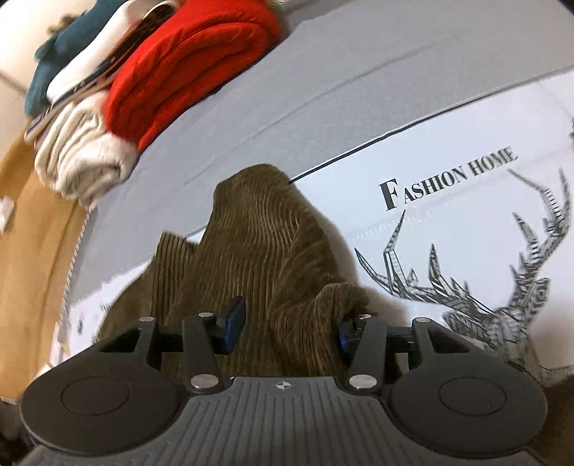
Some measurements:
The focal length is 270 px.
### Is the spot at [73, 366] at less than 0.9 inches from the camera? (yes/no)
No

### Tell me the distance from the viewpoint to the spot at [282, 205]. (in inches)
8.8

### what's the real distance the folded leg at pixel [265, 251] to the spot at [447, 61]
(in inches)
11.2

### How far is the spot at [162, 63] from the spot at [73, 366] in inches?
27.2

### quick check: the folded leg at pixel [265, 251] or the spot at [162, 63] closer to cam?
folded leg at pixel [265, 251]

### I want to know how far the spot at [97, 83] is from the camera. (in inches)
24.2

